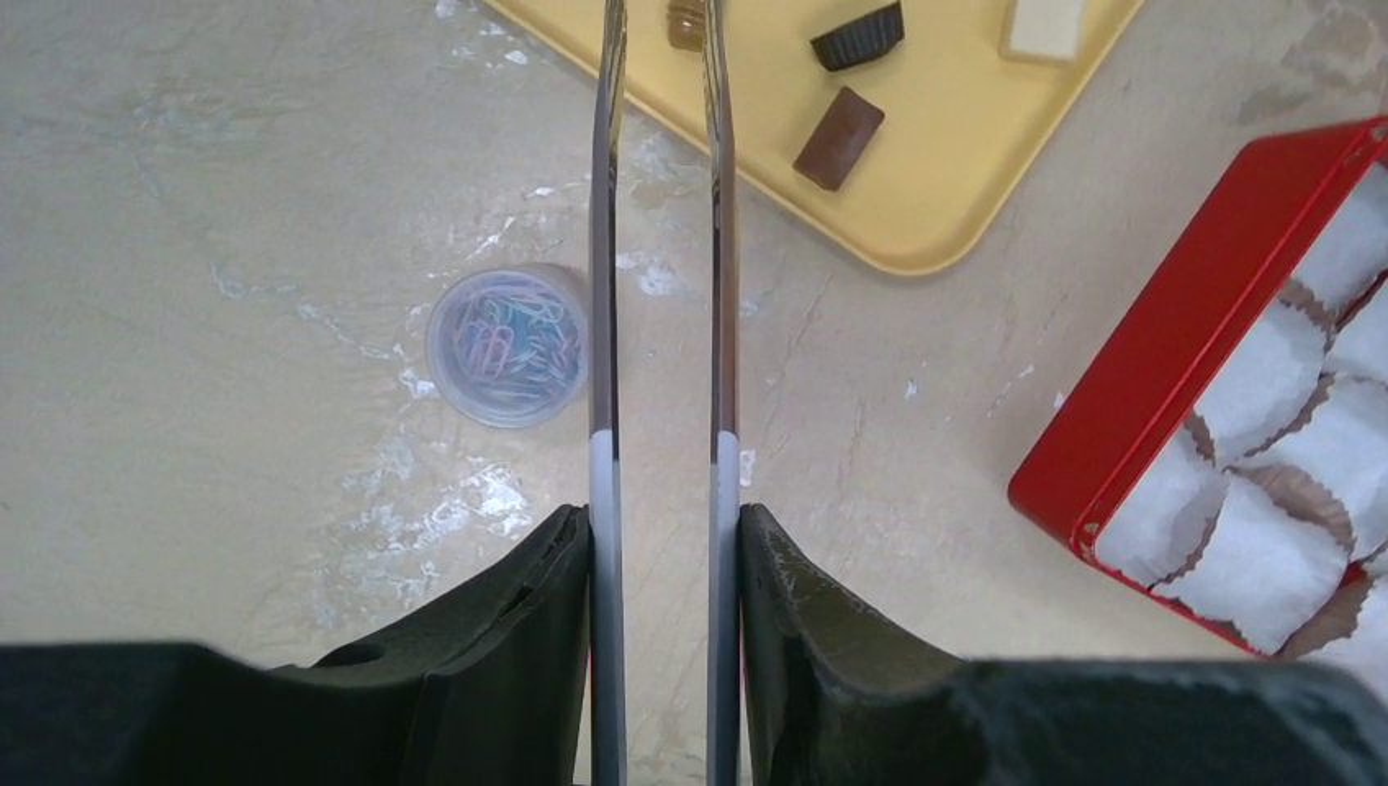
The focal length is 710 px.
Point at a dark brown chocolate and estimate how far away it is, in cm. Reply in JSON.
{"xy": [840, 138], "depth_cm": 27.7}
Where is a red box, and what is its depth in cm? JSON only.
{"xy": [1288, 180], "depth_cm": 27.1}
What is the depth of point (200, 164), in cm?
28.3
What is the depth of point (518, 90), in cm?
28.4
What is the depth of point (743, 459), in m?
0.323
